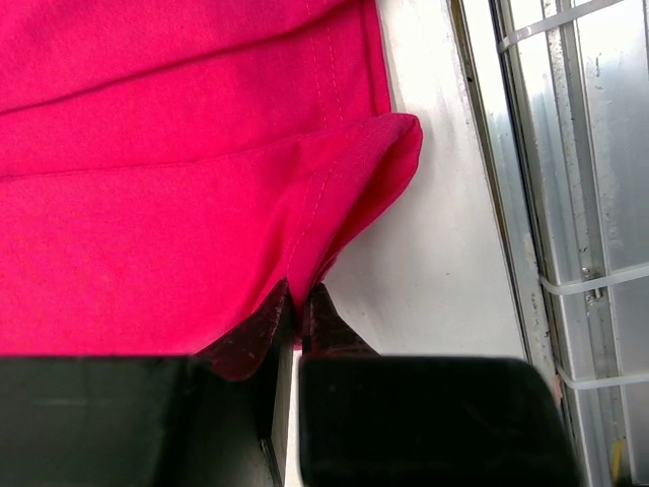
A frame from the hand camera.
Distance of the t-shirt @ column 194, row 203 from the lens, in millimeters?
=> 178 mm
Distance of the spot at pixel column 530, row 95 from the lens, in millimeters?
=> 144 mm
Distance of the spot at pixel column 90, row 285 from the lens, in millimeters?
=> 202 mm
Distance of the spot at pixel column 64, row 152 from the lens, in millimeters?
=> 177 mm
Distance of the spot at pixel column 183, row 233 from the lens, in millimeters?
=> 184 mm
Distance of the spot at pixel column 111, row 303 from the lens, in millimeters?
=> 203 mm
